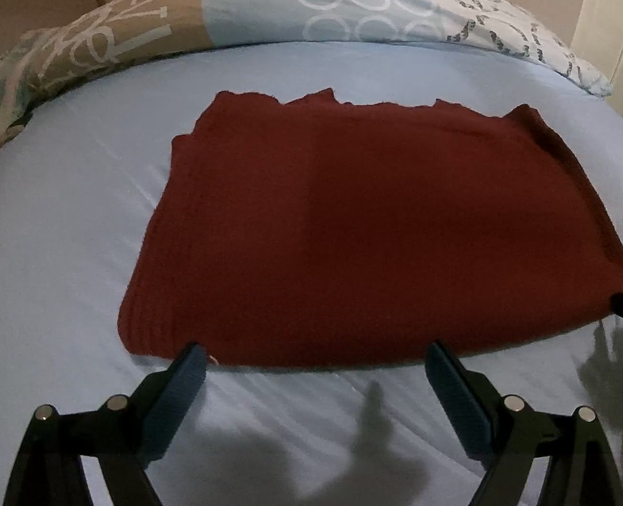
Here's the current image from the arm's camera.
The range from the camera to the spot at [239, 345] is 14 cm.
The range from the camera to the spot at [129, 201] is 24 cm.
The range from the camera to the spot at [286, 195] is 20 cm.
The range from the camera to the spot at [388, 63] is 42 cm.
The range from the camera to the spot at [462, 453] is 12 cm.
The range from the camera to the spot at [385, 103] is 29 cm.
